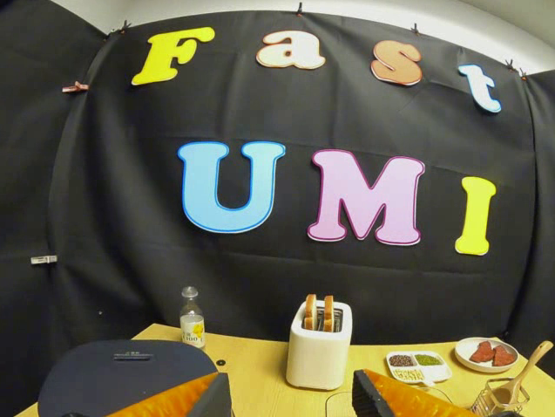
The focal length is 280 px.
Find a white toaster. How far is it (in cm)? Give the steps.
Location: (319, 347)
Opposite edges: (289, 341), (348, 348)
Size in the image = √((348 - 289)² + (348 - 341)²) = 59 px
Physical size ≈ 11.4 cm
Depth = focal length × physical size / size in the image = 280 × 11.4 / 59 = 54.1 cm
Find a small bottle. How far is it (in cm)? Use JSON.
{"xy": [191, 321], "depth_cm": 64.4}
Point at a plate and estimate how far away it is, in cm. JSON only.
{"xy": [488, 354], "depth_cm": 56.6}
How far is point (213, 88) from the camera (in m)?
0.759
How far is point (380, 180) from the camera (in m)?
0.781
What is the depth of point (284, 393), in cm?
50.4
